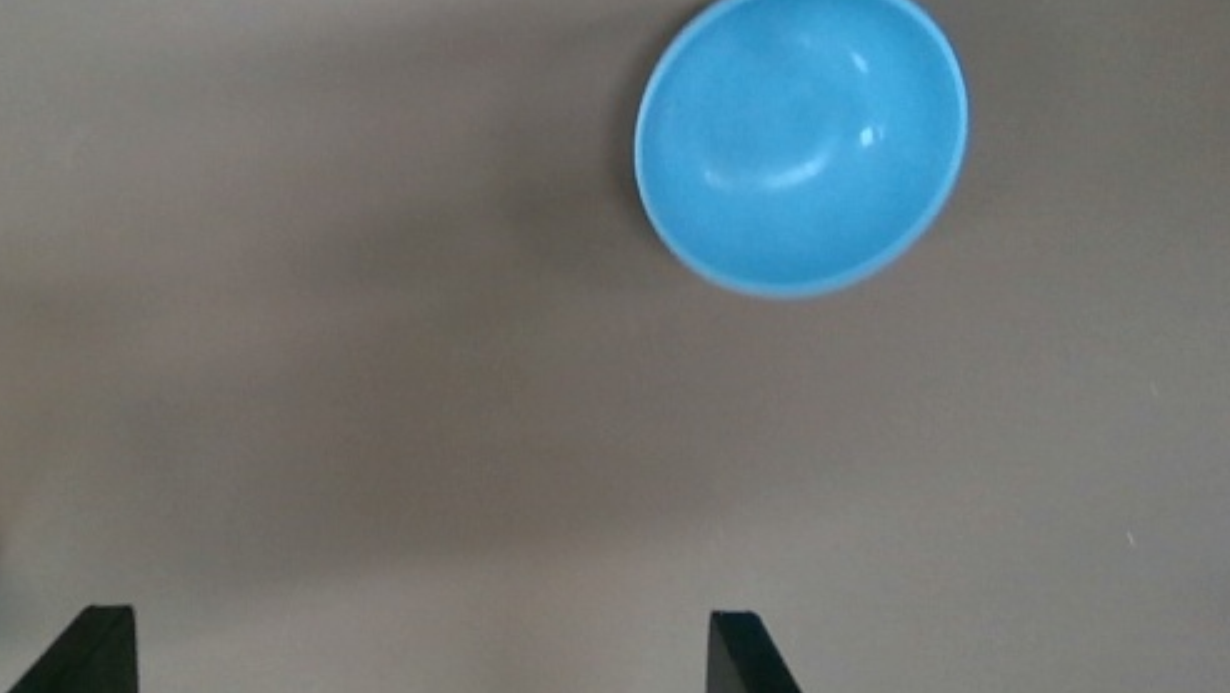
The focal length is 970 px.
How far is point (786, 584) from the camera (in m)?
0.549
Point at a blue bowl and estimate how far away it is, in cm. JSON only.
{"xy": [806, 111], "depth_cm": 42.5}
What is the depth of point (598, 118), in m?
0.439
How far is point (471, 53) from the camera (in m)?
0.427
